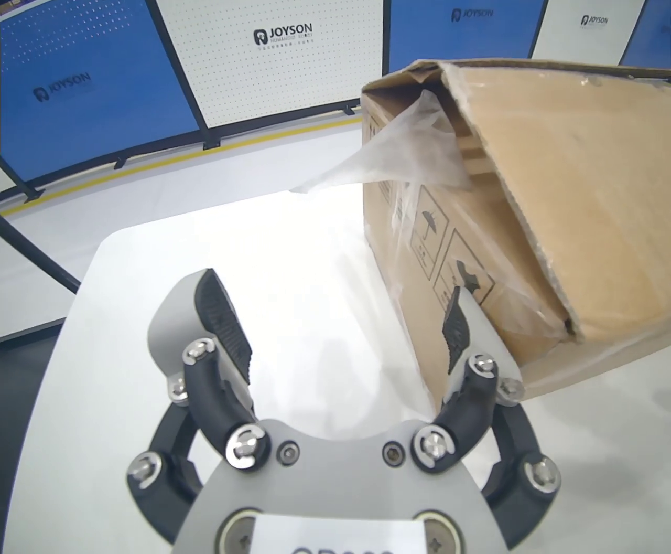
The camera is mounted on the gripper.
depth to the spot at 574,35 (m):
1.967
farthest of the spot at 433,436 and the spot at 151,179:
spot at 151,179
the spot at 310,350 range from camera (m):
0.246
the spot at 121,328 → the spot at 313,405 length (m):
0.245
the spot at 107,23 or the spot at 313,405 in front:
spot at 313,405
